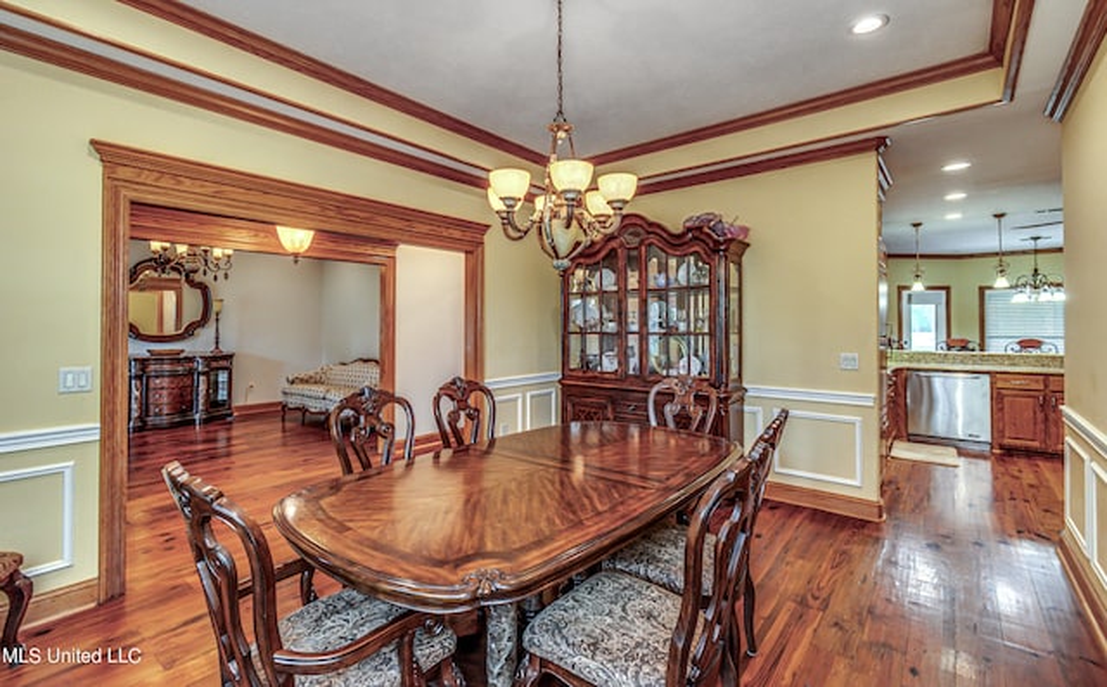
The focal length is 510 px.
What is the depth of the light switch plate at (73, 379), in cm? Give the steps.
Endpoints: (58, 379), (92, 379)
True span ≈ 16.4 cm
Apparent span = 92 - 58 = 34 px
Depth = focal length · true span / apparent span = 510 · 16.4 / 34 = 246.0 cm
